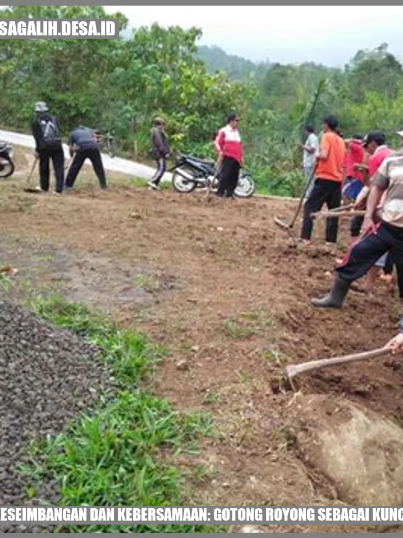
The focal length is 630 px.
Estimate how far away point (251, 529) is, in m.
2.52
